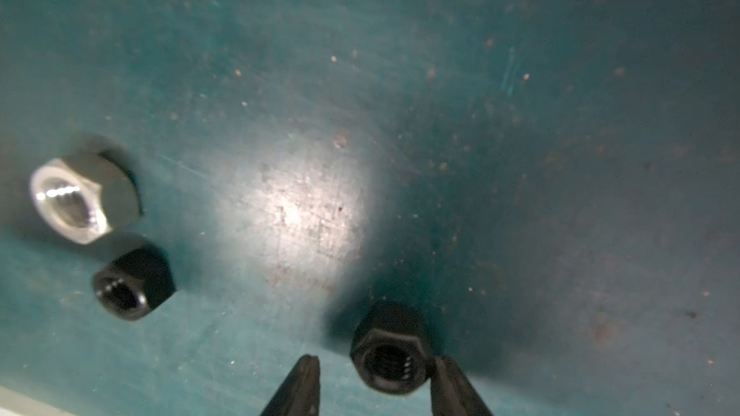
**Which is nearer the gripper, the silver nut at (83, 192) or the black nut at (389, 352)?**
black nut

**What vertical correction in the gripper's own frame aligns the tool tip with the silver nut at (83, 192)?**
up 5.6 cm

